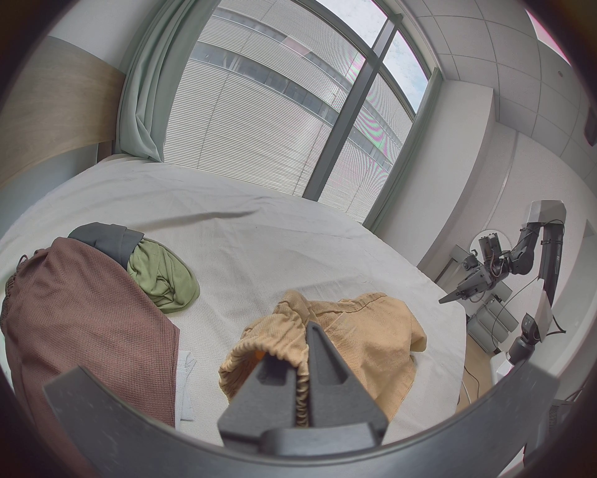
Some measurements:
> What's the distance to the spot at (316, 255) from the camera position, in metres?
Roughly 0.534 m from the viewpoint.
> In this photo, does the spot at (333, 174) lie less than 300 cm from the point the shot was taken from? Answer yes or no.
Yes.
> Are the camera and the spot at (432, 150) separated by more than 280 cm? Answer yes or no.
No.
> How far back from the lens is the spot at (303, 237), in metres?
Around 0.620 m.
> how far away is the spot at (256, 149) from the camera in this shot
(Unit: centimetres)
Roughly 108.3 cm from the viewpoint.
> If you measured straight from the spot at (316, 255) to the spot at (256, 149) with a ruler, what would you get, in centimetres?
About 98.1 cm apart.
